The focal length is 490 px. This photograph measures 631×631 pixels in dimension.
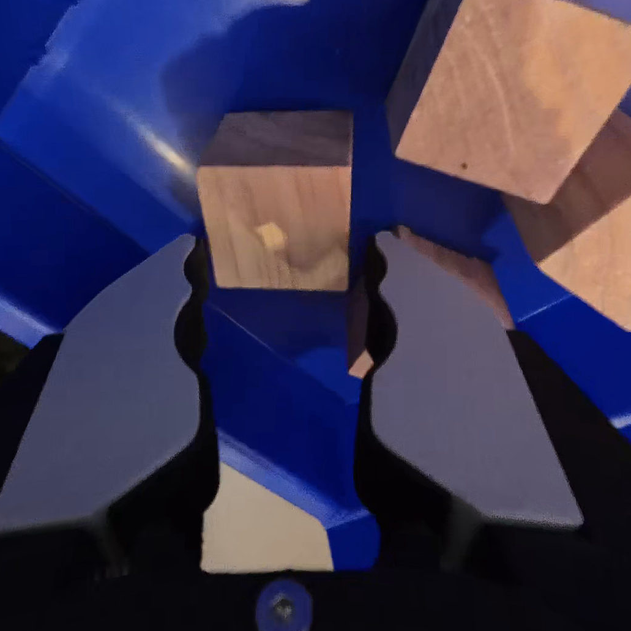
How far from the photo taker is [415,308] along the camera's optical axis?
0.334 ft

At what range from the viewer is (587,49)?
3.70 inches

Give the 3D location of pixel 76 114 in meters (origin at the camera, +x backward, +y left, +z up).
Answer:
(-0.147, 0.076, 0.065)

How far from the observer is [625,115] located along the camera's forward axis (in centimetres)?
12.8

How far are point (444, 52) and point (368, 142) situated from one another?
55 mm

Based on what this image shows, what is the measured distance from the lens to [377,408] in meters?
0.081

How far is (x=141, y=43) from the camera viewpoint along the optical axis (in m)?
0.132

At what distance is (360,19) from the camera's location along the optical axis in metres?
0.126

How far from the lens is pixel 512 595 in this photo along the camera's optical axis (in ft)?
0.183

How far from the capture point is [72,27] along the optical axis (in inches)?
5.07

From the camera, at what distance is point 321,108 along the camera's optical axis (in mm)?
143

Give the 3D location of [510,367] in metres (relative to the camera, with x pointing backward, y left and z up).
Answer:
(-0.089, -0.034, -0.008)

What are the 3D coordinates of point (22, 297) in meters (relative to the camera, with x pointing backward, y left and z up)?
(-0.142, 0.087, 0.006)
